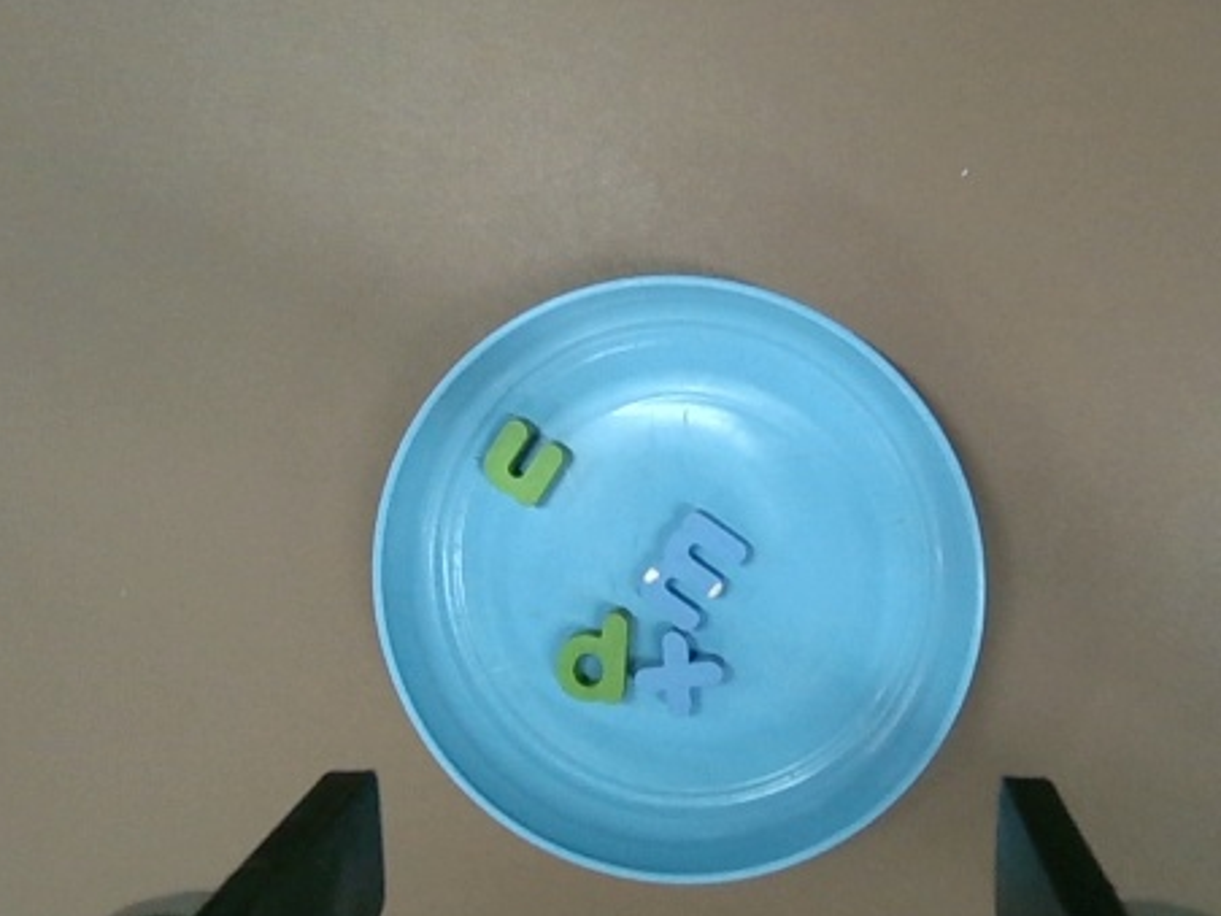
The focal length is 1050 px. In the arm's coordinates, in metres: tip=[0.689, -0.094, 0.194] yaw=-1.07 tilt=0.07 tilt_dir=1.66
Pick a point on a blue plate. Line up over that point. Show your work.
Blue plate: pixel (682, 579)
Where the gripper would land: (762, 587)
Error right in the image ~ -0.026 m
Error up in the image ~ 0.004 m
Image right, in the arm's axes = (cos(yaw), sin(yaw)) = (cos(-1.07), sin(-1.07)) = (0.480, -0.877)
Image up, in the arm's axes = (-sin(yaw), cos(yaw)) = (0.877, 0.480)
Move = error right * image right + error up * image up = -0.026 * (0.480, -0.877) + 0.004 * (0.877, 0.480) = (-0.009, 0.025) m
Target = tip + move = (0.689, -0.094) + (-0.009, 0.025) = (0.680, -0.069) m
Distance to move = sqrt((-0.009)**2 + 0.025**2) = 0.027 m
Already lined up (within 0.02 m)? 0.027 >= 0.02, so no
